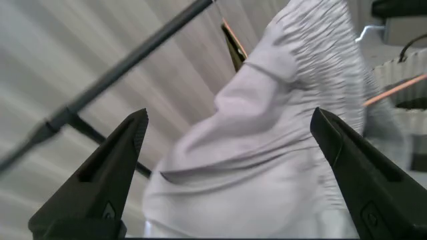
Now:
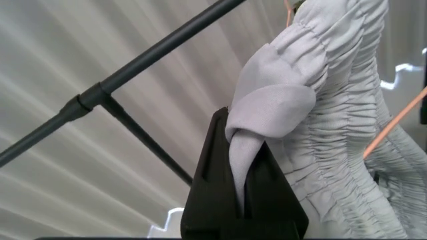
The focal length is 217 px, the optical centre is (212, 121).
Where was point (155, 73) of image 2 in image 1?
[114, 87]
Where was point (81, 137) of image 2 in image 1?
[42, 162]
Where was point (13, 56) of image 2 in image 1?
out of view
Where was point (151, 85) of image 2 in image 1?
[111, 100]
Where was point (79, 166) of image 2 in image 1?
[44, 192]
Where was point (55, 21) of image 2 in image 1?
out of view
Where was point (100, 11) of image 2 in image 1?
[49, 33]
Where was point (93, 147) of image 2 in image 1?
[58, 170]
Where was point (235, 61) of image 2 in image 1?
[191, 67]
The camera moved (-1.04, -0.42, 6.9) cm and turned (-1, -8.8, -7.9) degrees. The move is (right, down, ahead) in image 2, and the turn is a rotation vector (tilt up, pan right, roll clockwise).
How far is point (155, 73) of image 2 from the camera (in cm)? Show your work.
Same point in image 1: (114, 87)
Lens distortion: small
Without the rotation = (114, 87) rotated by (1, 8.8, 7.9) degrees = (157, 75)
Parallax in x = 157 − 155 = 2 px, too small to triangulate
Estimated depth ≈ 100.4 cm
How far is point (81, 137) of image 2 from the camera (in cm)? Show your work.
Same point in image 1: (42, 162)
Lens distortion: small
Without the rotation = (42, 162) rotated by (1, 8.8, 7.9) degrees = (87, 135)
Parallax in x = 87 − 81 = 6 px, too small to triangulate
Estimated depth ≈ 104.2 cm
